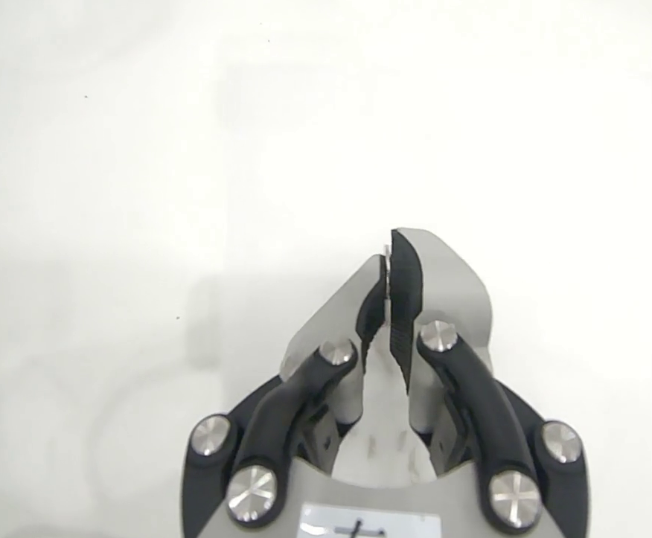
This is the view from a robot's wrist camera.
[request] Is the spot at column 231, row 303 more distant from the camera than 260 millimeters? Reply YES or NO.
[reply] NO
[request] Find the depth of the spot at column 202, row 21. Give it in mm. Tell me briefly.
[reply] In this image, the depth of the spot at column 202, row 21 is roughly 167 millimeters.
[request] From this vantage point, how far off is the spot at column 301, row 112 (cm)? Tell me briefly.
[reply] From the lens, the spot at column 301, row 112 is about 16 centimeters away.
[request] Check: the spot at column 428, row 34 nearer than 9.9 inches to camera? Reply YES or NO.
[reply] YES
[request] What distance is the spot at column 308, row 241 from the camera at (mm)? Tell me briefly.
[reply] The distance from the camera to the spot at column 308, row 241 is 151 millimeters.
